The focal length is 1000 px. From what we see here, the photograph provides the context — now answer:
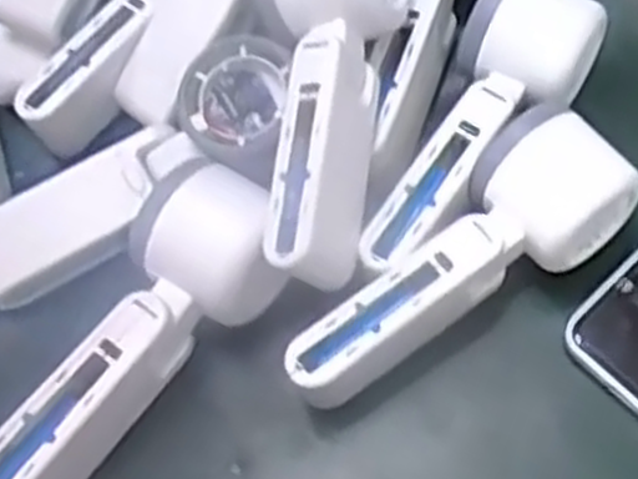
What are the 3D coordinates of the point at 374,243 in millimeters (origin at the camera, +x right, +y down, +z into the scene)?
(24, 2, 416)

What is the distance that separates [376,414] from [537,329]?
7.7 centimetres

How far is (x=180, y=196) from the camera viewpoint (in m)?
0.417

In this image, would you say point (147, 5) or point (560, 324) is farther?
point (147, 5)

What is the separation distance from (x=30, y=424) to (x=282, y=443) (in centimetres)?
9.9

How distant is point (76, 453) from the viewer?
404mm

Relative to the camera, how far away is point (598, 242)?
1.409ft

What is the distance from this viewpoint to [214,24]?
45.9 centimetres

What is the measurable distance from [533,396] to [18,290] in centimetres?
22.2

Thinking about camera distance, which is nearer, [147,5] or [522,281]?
[522,281]

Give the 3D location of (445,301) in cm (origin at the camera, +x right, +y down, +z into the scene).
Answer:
(5.2, 2.5, 40.8)

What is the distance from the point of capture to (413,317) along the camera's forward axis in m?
0.397

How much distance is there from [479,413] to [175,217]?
0.492 feet

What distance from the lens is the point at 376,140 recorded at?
1.420 feet

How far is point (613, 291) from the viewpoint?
1.383 ft

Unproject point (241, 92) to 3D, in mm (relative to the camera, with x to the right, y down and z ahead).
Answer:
(-33, -64, 440)

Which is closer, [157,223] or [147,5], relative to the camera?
[157,223]

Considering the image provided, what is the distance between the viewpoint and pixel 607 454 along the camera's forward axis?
397 millimetres

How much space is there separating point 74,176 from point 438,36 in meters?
0.177

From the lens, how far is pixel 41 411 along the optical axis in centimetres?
40.0

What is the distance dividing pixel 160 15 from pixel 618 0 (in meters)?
0.228
